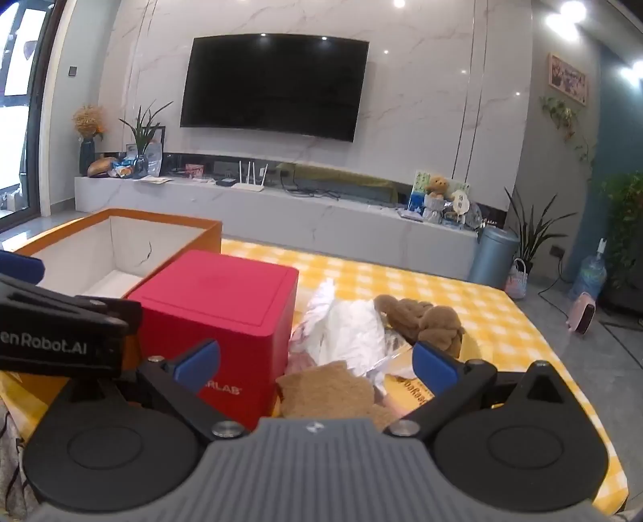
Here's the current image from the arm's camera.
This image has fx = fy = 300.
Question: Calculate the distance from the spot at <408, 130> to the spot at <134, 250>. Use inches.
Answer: 68.5 inches.

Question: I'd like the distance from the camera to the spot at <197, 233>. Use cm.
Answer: 40.0 centimeters.

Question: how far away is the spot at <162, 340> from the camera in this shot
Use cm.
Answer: 19.6 centimeters.

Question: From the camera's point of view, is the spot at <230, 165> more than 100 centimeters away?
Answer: Yes.

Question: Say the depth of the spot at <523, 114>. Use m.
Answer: 1.477 meters.

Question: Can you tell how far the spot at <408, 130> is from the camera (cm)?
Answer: 167.5 centimeters.

